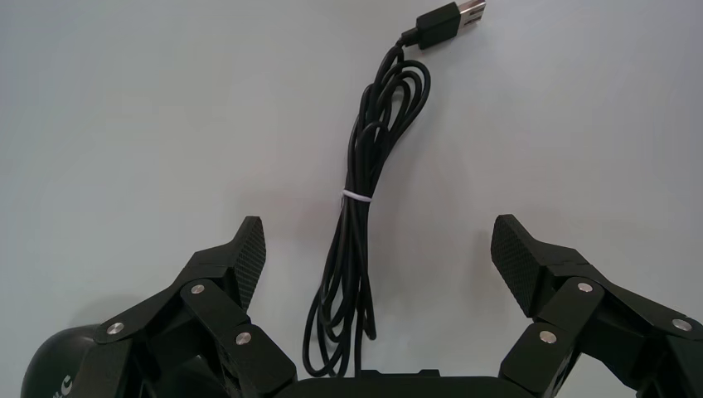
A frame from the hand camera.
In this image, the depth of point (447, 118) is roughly 166 mm.
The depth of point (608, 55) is 158 mm.
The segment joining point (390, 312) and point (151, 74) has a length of 167 mm.
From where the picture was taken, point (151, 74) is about 181 mm away.
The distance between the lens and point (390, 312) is 170 mm.
